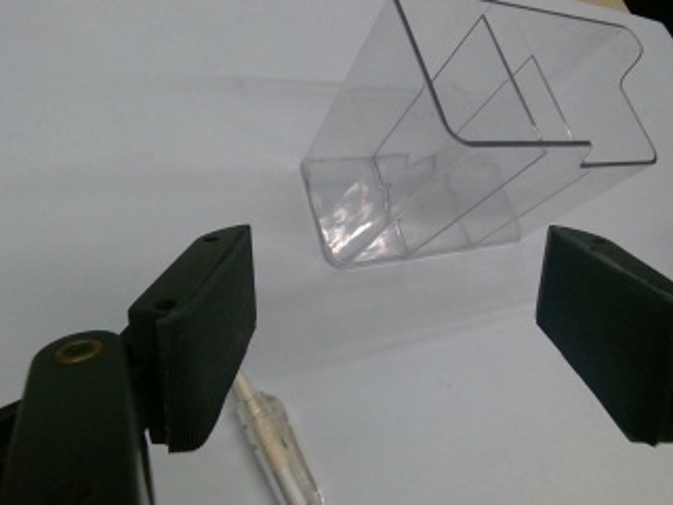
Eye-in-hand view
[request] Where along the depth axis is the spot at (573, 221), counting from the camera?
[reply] Approx. 28.8cm
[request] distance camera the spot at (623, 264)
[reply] Approx. 8.2cm
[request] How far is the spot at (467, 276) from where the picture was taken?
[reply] Approx. 24.0cm
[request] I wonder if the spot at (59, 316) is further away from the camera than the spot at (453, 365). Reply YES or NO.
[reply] NO
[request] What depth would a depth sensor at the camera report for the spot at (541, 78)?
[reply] Approx. 19.9cm
